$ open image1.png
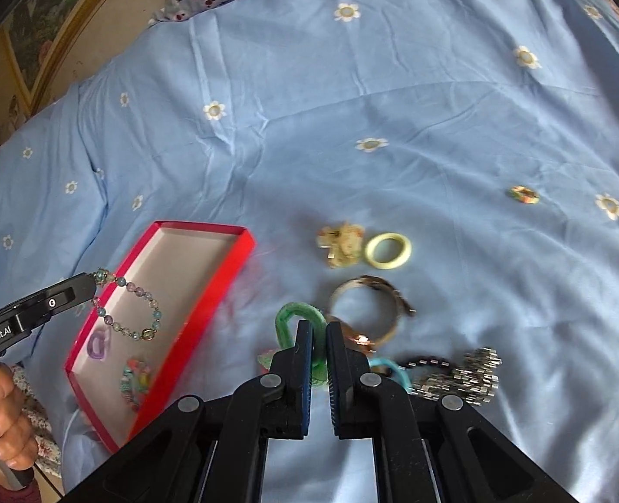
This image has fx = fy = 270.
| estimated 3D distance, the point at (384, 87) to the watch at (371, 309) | 0.365 m |
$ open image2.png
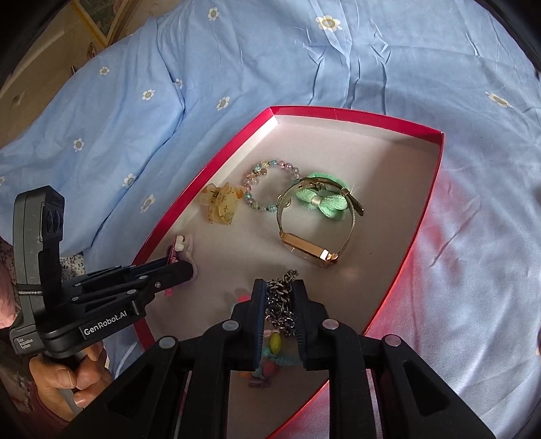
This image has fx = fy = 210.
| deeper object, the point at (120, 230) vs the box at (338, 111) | the point at (120, 230) |
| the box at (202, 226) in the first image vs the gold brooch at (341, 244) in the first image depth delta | 0.102 m |
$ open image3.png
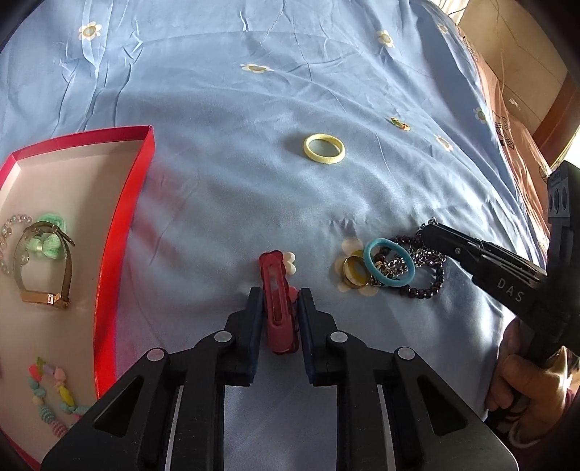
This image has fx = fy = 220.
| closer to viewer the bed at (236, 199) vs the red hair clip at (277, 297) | the red hair clip |
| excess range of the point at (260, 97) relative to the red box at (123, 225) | 0.086 m |
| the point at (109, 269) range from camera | 0.095 m |
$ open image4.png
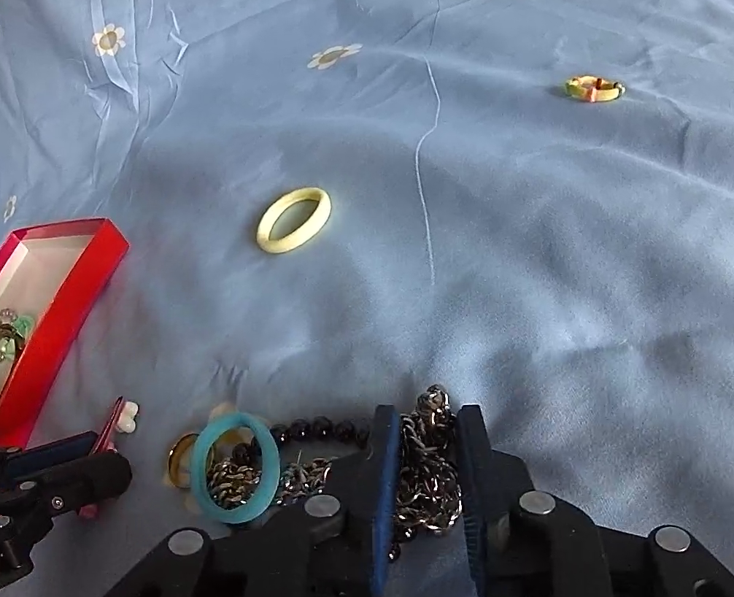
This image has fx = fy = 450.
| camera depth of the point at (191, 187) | 0.282 m |
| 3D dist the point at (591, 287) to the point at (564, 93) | 0.116 m |
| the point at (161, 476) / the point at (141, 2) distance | 0.529 m |
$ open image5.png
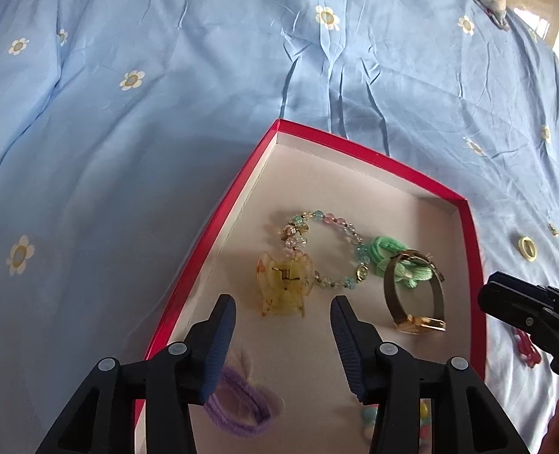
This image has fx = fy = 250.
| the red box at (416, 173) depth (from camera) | 0.211 m |
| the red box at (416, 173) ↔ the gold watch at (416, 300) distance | 0.120 m |
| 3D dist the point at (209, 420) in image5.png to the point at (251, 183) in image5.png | 0.168 m |
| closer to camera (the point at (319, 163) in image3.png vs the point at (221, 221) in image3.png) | the point at (221, 221) in image3.png |
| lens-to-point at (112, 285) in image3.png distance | 0.098 m |
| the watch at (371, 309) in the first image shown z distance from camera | 0.200 m |
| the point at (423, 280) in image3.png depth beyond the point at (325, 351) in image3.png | 0.072 m |
